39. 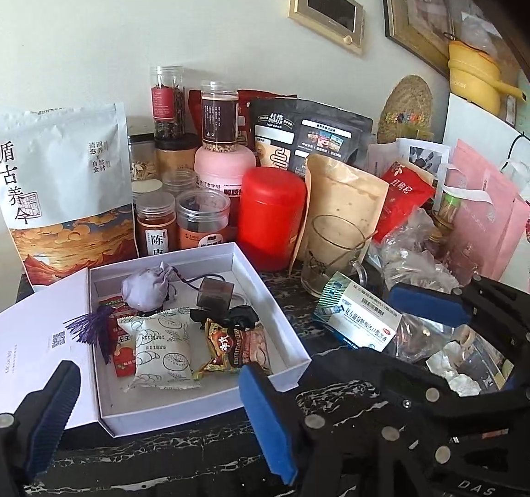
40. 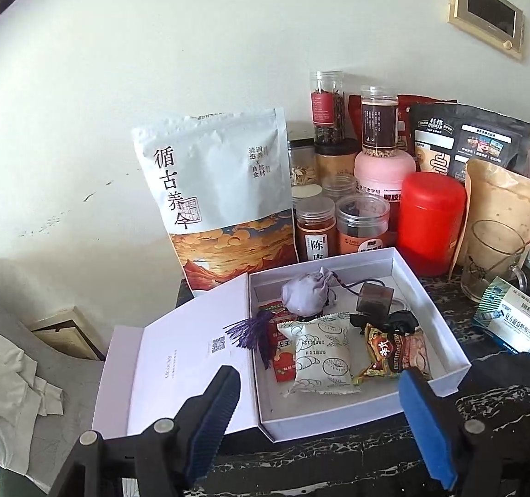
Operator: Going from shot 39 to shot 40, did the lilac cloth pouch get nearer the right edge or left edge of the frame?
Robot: right edge
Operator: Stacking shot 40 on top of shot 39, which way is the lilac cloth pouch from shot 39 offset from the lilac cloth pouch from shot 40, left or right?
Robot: left
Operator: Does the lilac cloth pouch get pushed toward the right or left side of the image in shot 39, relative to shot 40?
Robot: left
